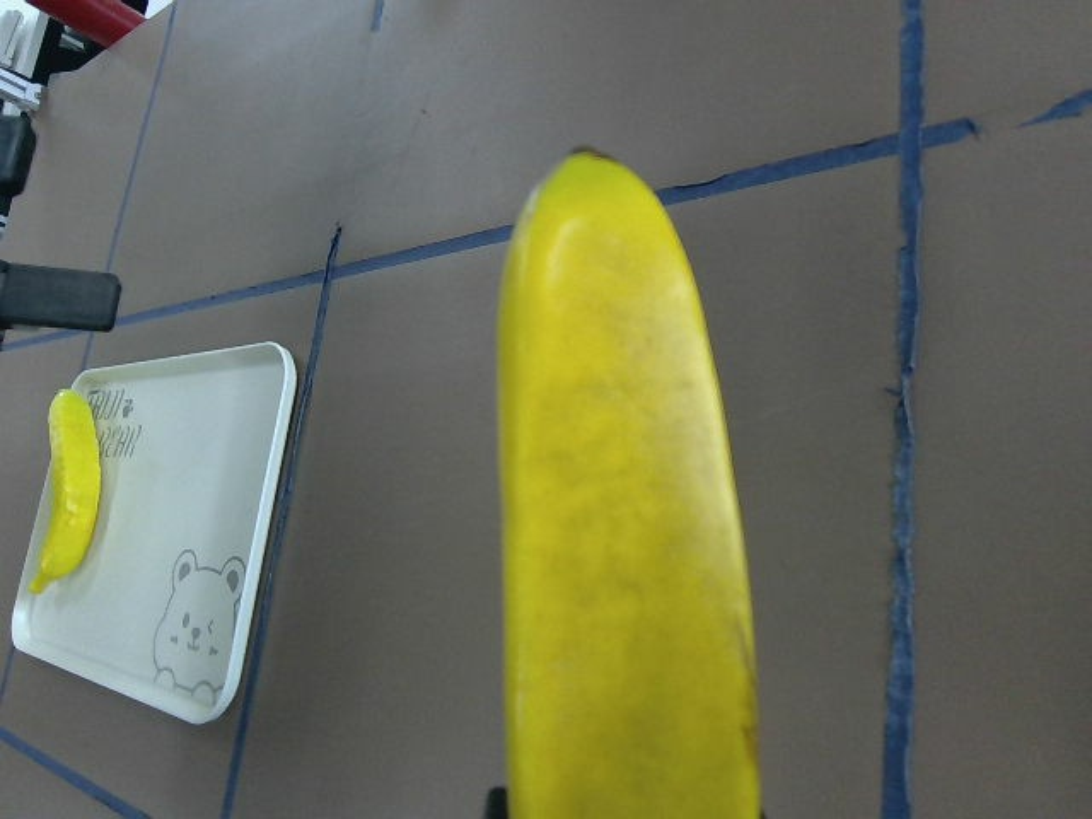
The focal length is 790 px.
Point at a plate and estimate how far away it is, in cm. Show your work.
Pixel: (149, 621)
Edges: (117, 690), (184, 355)
Size in pixels = √((184 − 117)² + (690 − 355)²) = 342 px
Real size ≈ 27.2 cm
Depth = focal length × real size ÷ size in pixels = 790 × 27.2 ÷ 342 = 62.8 cm
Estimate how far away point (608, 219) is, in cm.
12.9
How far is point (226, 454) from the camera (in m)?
0.604
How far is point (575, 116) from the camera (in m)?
0.461
